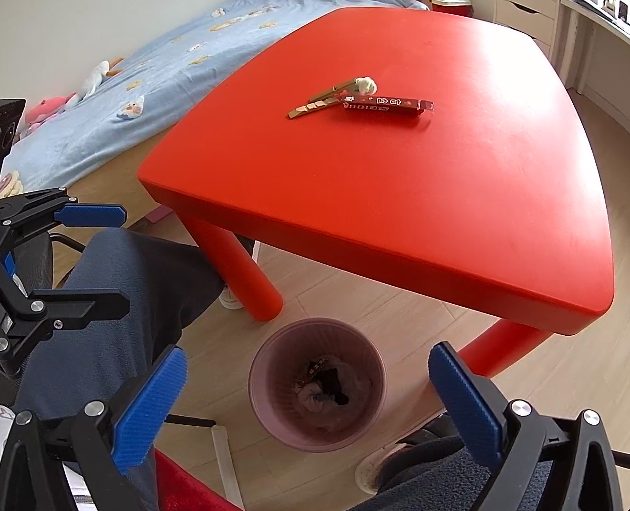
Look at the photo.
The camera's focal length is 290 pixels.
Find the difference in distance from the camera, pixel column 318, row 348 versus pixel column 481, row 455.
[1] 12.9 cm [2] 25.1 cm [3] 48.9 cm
[3] 48.9 cm

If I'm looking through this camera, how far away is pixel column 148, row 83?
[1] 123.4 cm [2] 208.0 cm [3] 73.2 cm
[3] 73.2 cm

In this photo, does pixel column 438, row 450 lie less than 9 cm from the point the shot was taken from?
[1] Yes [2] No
[2] No

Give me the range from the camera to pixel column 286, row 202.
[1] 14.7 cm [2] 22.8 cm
[2] 22.8 cm

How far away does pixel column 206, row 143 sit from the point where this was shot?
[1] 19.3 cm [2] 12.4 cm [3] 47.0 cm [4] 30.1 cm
[4] 30.1 cm

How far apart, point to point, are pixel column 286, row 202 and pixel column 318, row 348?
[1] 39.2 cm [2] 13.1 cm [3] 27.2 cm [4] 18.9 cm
[1] 39.2 cm

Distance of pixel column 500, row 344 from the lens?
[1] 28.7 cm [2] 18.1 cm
[1] 28.7 cm

